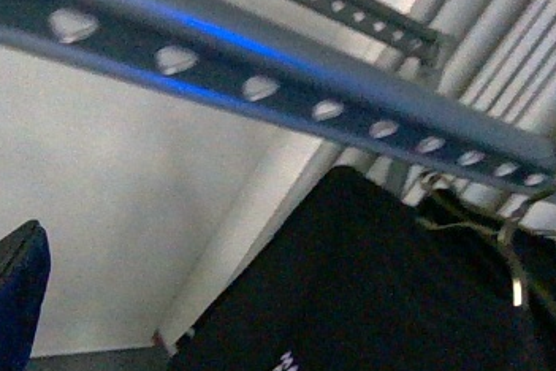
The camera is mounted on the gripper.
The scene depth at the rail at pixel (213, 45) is 11.0 inches.
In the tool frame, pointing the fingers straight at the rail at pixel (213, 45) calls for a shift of 0.8 inches to the left and 1.5 inches down.
